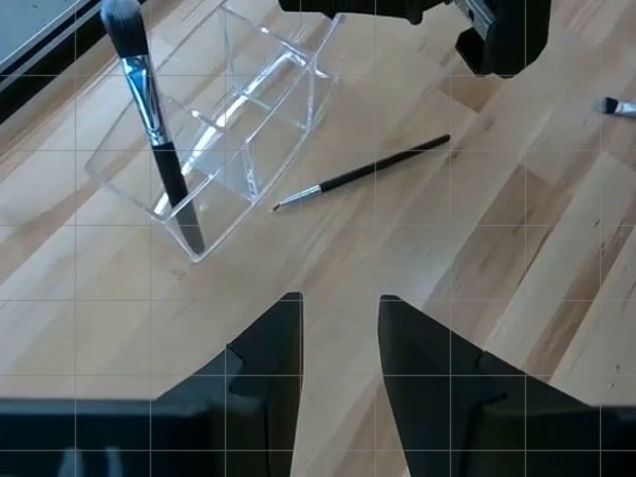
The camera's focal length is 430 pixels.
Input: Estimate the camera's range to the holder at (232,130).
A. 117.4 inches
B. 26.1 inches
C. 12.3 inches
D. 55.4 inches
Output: C
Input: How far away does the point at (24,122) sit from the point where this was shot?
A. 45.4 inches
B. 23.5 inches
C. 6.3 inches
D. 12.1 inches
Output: D
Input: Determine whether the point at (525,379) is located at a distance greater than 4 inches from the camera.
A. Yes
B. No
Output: B
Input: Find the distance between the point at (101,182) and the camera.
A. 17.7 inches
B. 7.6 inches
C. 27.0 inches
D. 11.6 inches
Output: D
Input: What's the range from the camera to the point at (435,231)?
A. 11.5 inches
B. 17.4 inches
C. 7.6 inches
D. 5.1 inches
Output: A
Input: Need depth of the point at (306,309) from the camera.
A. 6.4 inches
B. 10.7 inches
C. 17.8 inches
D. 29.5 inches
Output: B
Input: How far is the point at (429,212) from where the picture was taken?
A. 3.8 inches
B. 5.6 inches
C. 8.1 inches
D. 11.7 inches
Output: D
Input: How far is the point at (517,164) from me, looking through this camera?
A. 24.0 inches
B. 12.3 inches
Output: B
